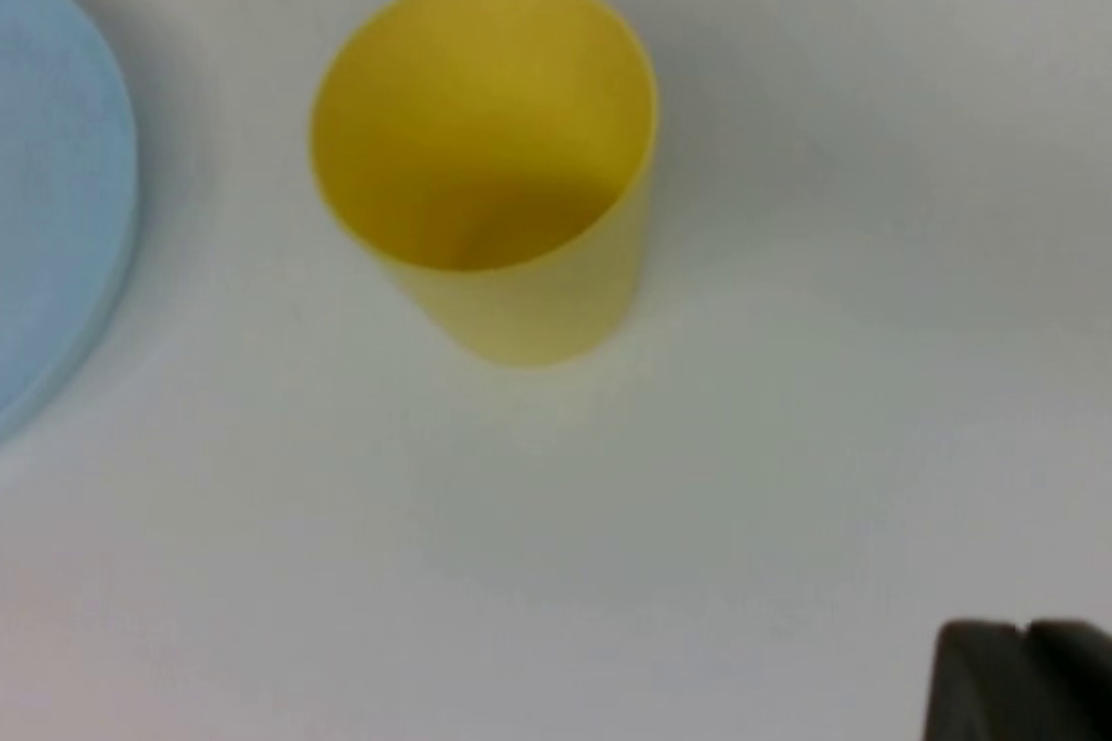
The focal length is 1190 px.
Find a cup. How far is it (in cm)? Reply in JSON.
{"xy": [488, 164], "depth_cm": 33.0}
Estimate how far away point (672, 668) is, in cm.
30.8
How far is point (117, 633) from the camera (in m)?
0.330
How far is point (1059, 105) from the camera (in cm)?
34.4
